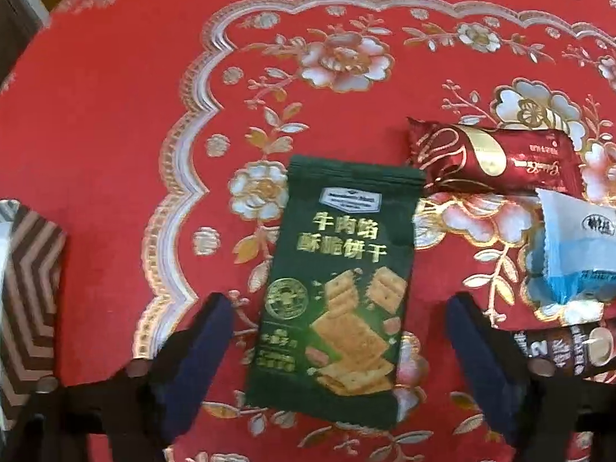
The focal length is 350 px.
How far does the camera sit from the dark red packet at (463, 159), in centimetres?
13 centimetres
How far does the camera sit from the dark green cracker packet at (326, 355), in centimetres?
11 centimetres
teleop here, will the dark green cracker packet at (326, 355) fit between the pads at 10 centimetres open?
yep
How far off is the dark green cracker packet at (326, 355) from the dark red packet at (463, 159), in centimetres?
9 centimetres
